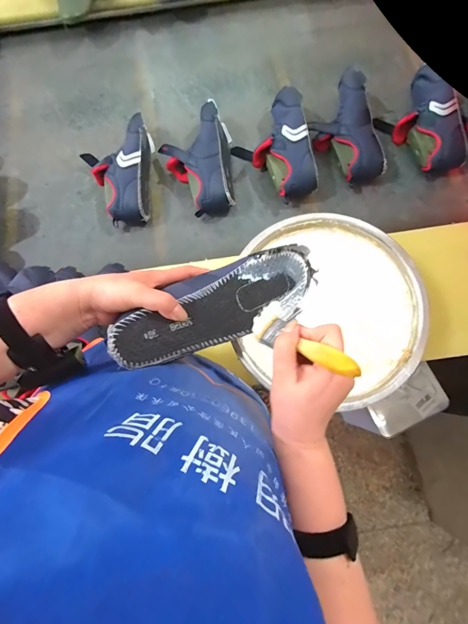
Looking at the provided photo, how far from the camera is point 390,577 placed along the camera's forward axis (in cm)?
119.4

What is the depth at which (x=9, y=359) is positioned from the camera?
1.034 feet

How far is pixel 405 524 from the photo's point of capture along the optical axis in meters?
1.223

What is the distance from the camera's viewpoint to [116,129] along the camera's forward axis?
2.615ft

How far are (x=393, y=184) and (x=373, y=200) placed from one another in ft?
0.226

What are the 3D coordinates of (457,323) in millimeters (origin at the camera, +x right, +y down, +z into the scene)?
(443, 22, 616)

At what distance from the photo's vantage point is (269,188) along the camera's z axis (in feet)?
2.483

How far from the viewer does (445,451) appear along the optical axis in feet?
4.013

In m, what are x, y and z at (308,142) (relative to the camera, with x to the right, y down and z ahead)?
(0.163, -0.373, 0.682)

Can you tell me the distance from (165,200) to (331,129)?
0.424 m

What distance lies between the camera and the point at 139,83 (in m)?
0.818

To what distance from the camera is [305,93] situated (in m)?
0.829

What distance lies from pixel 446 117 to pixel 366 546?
145.4 cm

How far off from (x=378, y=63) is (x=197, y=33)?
0.502 m

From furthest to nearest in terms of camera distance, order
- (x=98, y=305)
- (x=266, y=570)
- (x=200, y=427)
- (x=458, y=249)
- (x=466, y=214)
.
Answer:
(x=466, y=214) > (x=458, y=249) > (x=98, y=305) > (x=200, y=427) > (x=266, y=570)

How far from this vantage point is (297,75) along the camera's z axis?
823 mm

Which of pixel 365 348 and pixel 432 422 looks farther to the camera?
pixel 432 422

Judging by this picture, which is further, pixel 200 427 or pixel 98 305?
pixel 98 305

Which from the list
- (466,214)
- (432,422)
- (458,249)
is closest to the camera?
(458,249)

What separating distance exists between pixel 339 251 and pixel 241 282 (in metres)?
0.304

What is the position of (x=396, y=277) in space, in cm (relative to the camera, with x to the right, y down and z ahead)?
(29.3, -6.3, 56.1)

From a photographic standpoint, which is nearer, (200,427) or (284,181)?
(200,427)

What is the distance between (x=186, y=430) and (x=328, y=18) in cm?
111.5
